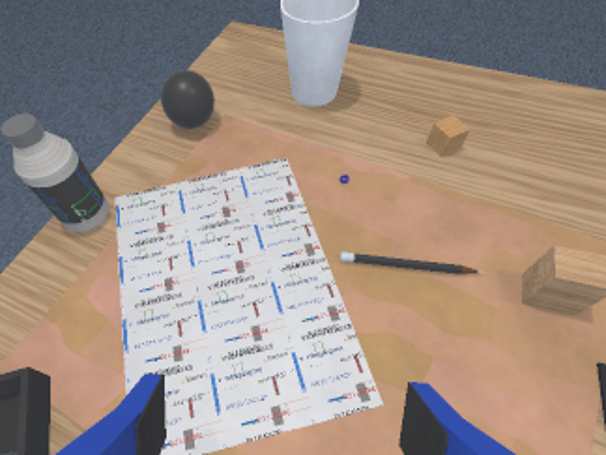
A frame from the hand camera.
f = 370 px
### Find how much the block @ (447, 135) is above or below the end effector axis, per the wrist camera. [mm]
up by 124

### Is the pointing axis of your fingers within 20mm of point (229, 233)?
no

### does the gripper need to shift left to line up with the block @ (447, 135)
no

